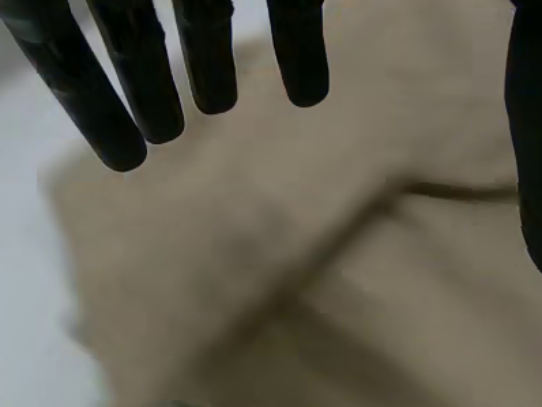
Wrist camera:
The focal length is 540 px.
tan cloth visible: yes
